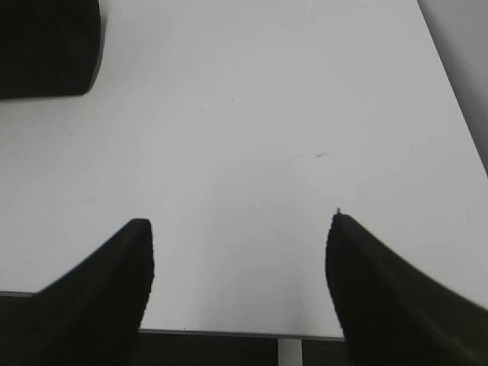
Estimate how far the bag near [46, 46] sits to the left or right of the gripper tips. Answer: For the bag near [46, 46]: 19.4 cm left.
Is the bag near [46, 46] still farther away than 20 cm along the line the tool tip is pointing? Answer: yes
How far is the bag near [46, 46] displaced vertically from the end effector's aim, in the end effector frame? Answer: About 2.8 cm up.
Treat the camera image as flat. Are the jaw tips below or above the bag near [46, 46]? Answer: The jaw tips appear below the bag near [46, 46] in the camera image.
